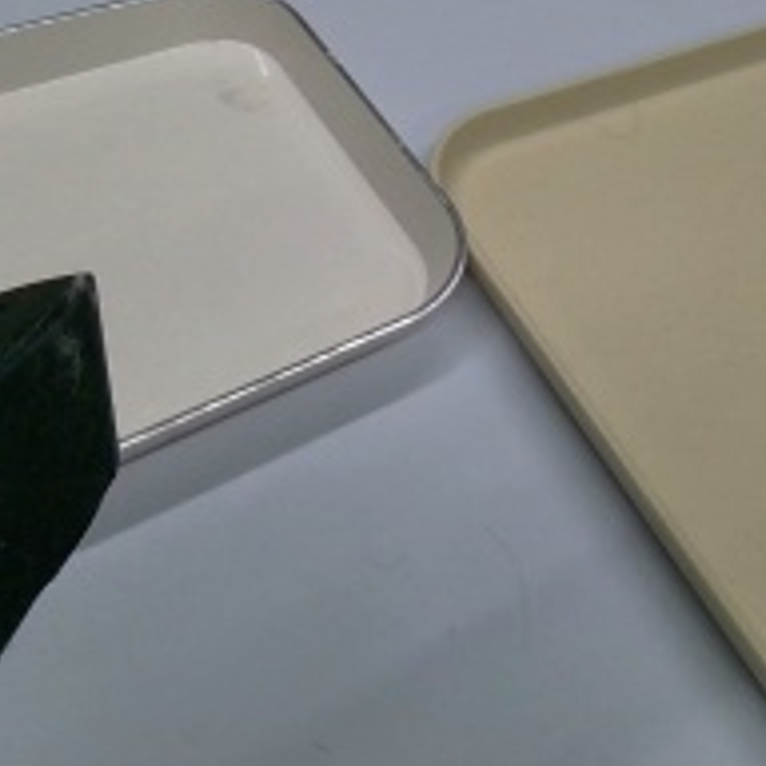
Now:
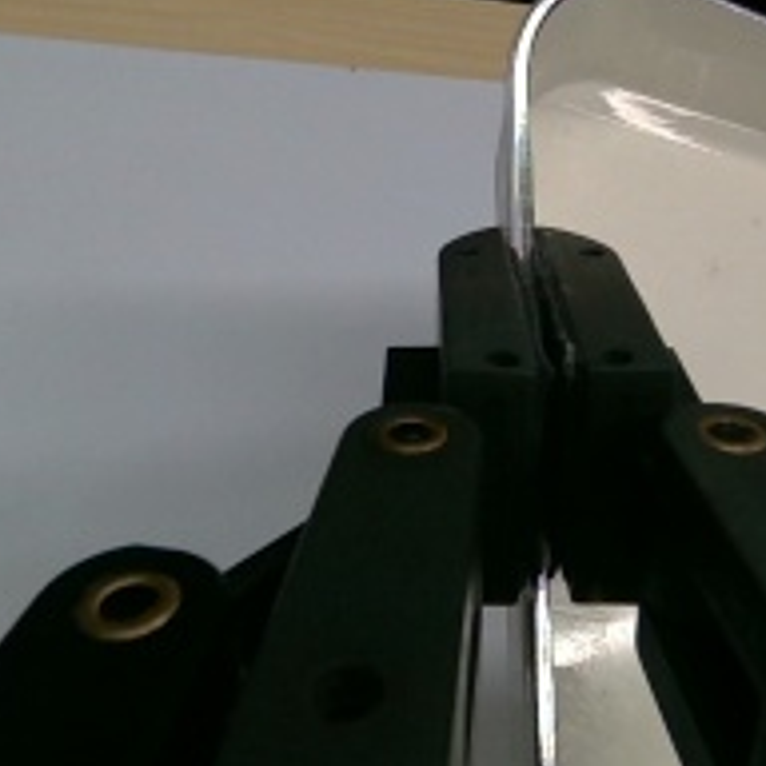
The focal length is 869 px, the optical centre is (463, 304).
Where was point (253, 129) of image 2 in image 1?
out of view
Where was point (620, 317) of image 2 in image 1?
on the gripper
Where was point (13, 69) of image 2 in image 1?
out of view
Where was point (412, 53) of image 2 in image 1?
out of view
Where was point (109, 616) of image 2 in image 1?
on the gripper
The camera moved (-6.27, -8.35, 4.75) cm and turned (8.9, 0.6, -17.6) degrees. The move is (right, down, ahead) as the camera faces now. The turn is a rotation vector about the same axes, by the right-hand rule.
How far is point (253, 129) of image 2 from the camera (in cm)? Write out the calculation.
Same point in image 1: out of view, so can't triangulate
Depth by eye ≈ 29.8 cm
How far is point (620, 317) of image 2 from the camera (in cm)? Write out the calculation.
Same point in image 1: it moves with the camera, so can't triangulate
Depth by eye ≈ 9.1 cm
